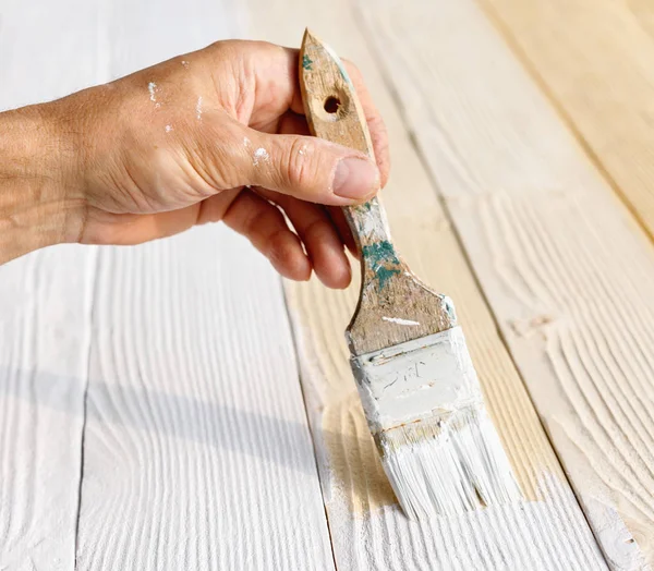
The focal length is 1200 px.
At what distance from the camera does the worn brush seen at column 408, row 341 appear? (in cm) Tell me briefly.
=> Maybe 50.1 cm.
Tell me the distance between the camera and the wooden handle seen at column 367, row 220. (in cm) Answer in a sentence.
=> It's 52.1 cm away.
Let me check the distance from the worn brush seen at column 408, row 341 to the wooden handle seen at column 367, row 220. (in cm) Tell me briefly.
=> Roughly 5.8 cm in a straight line.
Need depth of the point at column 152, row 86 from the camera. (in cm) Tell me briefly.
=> Close to 52.4 cm.
